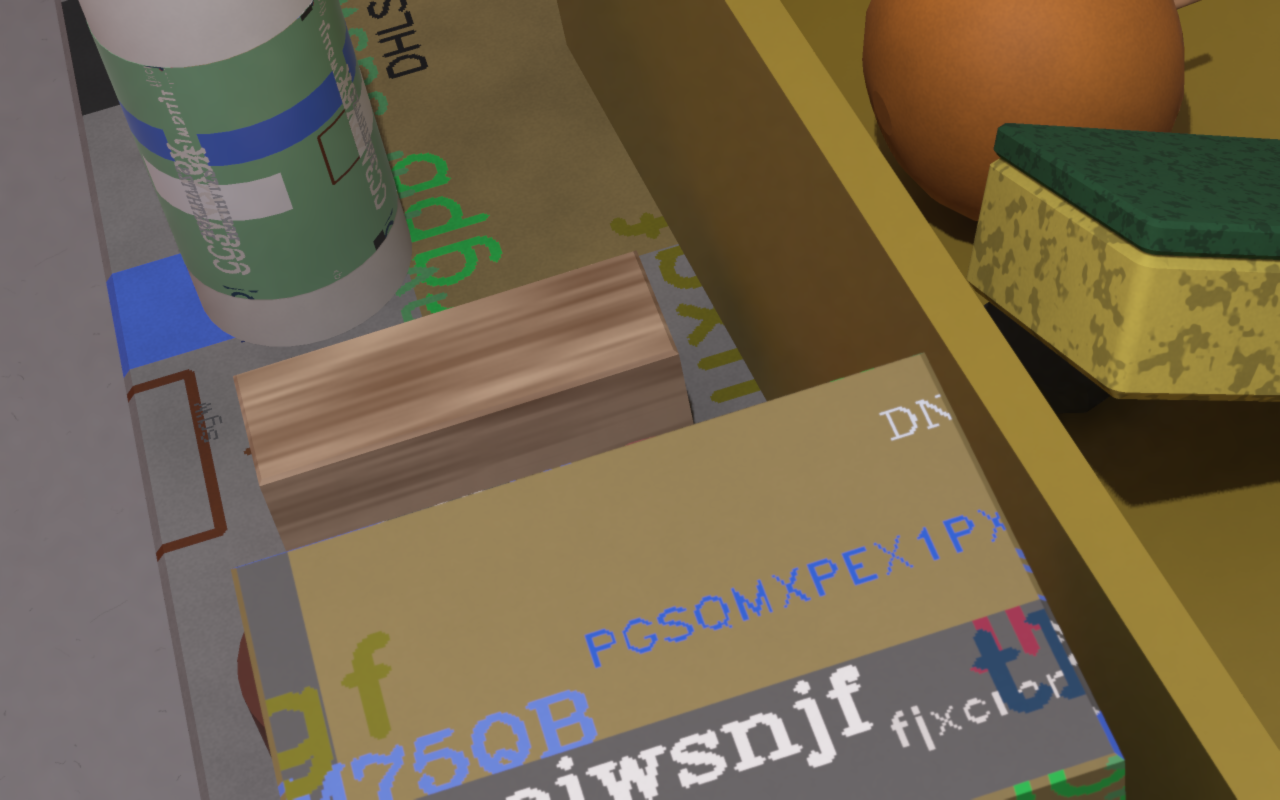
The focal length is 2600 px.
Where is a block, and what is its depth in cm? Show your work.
Location: (462, 400)
Edge pixels: (254, 465), (670, 335)
Size in pixels = sqrt((670 - 254)^2 + (465 - 335)^2) = 436 px
Real size ≈ 8.4 cm
Distance = focal length * real size / size in pixels = 2600 * 8.4 / 436 = 50.1 cm
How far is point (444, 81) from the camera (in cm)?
61.0
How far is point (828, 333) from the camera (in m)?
0.448
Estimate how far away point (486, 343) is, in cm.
51.4
